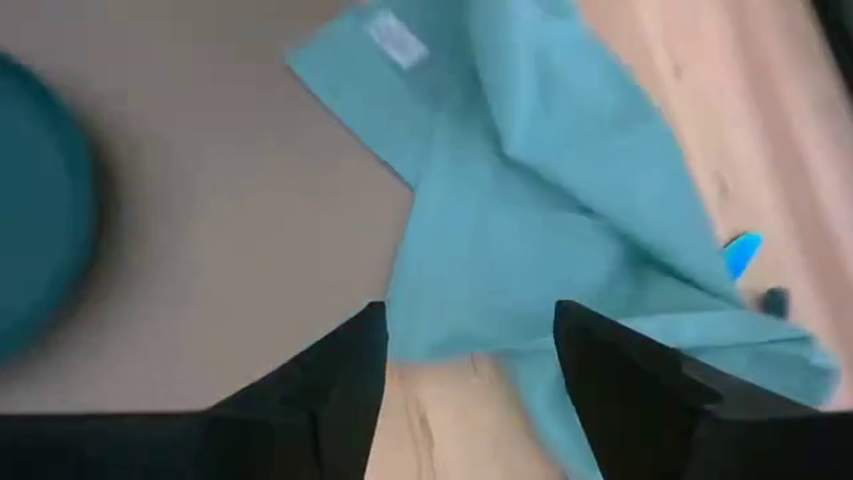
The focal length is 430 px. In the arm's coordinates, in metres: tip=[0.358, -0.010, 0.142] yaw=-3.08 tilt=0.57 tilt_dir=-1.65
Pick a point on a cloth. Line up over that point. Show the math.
Cloth: pixel (508, 119)
Where the gripper would land: (426, 326)
Gap right in the image ≈ 0.048 m
Gap up in the image ≈ 0.123 m
Image right, in the arm's axes = (cos(yaw), sin(yaw)) = (cos(-3.08), sin(-3.08)) = (-0.998, -0.062)
Image up, in the arm's axes = (-sin(yaw), cos(yaw)) = (0.062, -0.998)
Move = gap right × image right + gap up × image up = 0.048 × (-0.998, -0.062) + 0.123 × (0.062, -0.998) = (-0.040, -0.126) m
New position = tip + move = (0.358, -0.010) + (-0.040, -0.126) = (0.318, -0.136) m
Distance to move = √((-0.040)² + (-0.126)²) = 0.132 m
Lined up before the move (within 0.02 m)? 0.132 ≥ 0.02, so no
